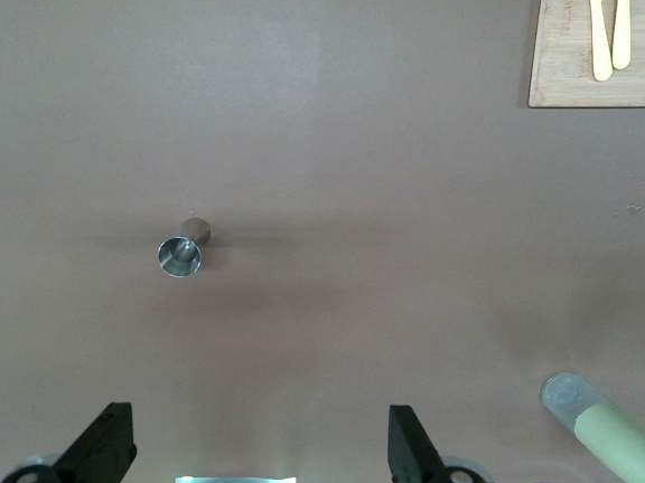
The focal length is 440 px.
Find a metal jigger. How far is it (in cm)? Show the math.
Position in the image: (178, 254)
Endpoints: (176, 237), (200, 262)
Size in pixels = sqrt((200 - 176)^2 + (262 - 237)^2) = 35 px
Real size: about 4.0 cm
Depth = focal length * real size / size in pixels = 440 * 4.0 / 35 = 50.3 cm
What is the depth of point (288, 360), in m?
0.66
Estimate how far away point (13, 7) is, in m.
0.51
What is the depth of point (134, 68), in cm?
53.4
